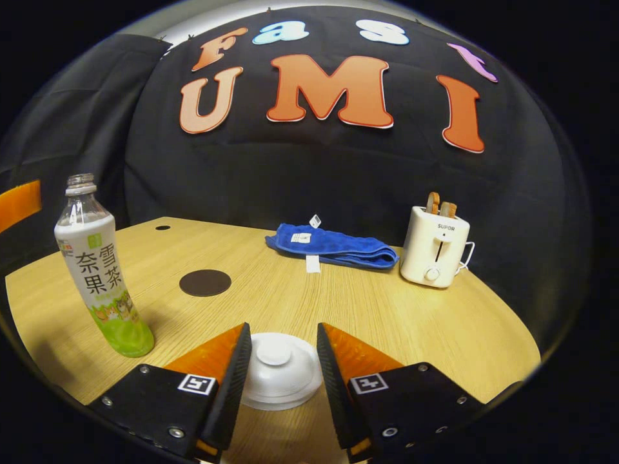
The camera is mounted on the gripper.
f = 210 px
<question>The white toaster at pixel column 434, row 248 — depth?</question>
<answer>34.5 cm</answer>
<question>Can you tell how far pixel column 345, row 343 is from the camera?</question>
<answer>10.8 cm</answer>
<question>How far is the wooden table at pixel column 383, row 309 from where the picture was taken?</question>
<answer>29.6 cm</answer>
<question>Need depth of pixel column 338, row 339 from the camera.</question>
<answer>11.3 cm</answer>
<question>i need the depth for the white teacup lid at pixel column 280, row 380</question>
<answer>10.1 cm</answer>
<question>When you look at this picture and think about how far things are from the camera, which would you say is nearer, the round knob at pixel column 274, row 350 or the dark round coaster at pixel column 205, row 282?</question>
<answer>the round knob</answer>
